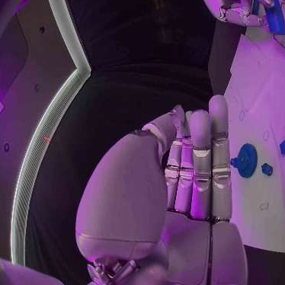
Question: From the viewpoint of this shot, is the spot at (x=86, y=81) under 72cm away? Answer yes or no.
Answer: no

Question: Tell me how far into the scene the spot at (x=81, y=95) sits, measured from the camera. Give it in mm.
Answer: about 1265mm

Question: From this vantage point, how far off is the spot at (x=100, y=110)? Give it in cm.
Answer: about 98.2cm

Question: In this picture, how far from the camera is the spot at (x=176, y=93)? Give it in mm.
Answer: about 748mm

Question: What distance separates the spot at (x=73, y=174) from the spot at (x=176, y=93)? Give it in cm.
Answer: about 104.4cm

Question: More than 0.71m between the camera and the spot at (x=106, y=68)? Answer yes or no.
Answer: yes

